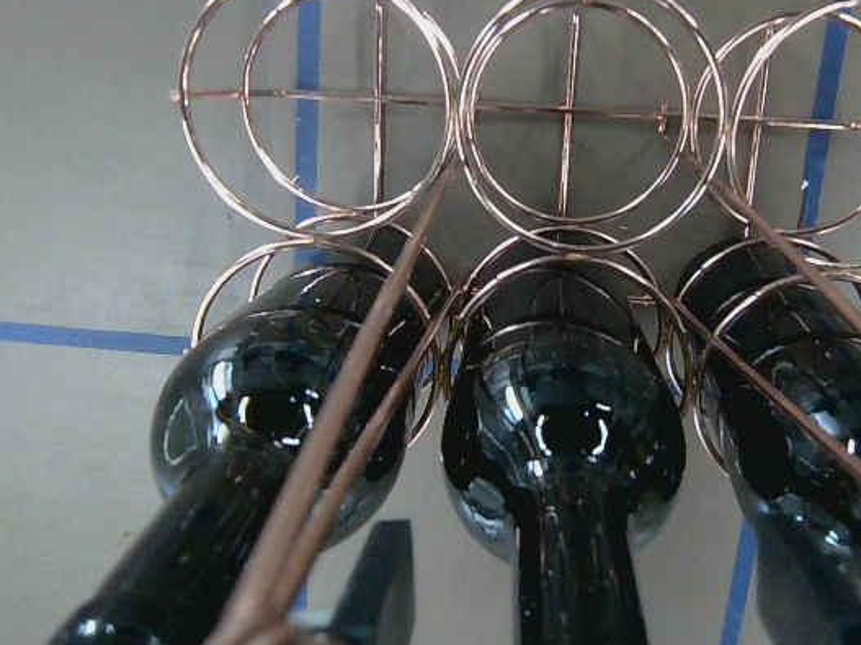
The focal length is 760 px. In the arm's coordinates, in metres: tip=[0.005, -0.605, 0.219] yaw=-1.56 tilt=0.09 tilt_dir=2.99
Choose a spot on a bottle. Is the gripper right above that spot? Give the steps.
Bottle: at (564, 449)
Going straight down, the gripper lands at: (583, 548)
Gap right in the picture ≈ -0.003 m
Gap up in the picture ≈ 0.009 m
Picture right, in the arm's axes = (cos(yaw), sin(yaw)) = (cos(-1.56), sin(-1.56)) = (0.011, -1.000)
Picture up, in the arm's axes = (-sin(yaw), cos(yaw)) = (1.000, 0.011)
Move = gap right × picture right + gap up × picture up = -0.003 × (0.011, -1.000) + 0.009 × (1.000, 0.011) = (0.009, 0.003) m
Goal = tip + move = (0.005, -0.605) + (0.009, 0.003) = (0.014, -0.602) m
Length of the move = √(0.009² + 0.003²) = 0.009 m
Lined up (within 0.02 m)? 0.009 < 0.02, so yes
